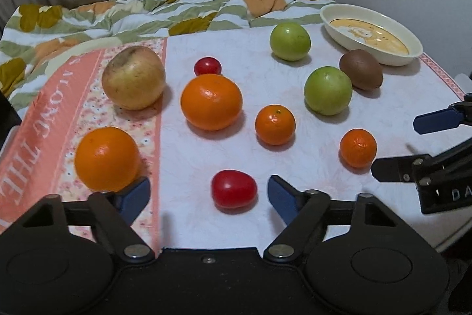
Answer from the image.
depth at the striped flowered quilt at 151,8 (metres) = 1.021
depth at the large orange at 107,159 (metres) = 0.179
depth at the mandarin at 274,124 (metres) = 0.209
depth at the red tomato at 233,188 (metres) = 0.174
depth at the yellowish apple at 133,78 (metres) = 0.232
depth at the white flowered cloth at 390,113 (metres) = 0.238
